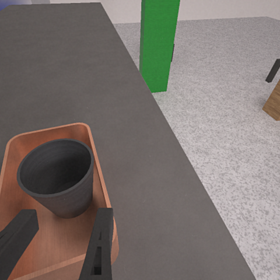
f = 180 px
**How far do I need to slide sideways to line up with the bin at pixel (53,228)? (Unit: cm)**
For the bin at pixel (53,228): 6.1 centimetres left.

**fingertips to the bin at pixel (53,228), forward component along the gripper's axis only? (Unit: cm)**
Approx. 11.0 centimetres.

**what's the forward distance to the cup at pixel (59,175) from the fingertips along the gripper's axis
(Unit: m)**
0.153 metres ahead.

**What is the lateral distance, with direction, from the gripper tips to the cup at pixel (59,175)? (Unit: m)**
Roughly 0.064 metres left for the cup at pixel (59,175).

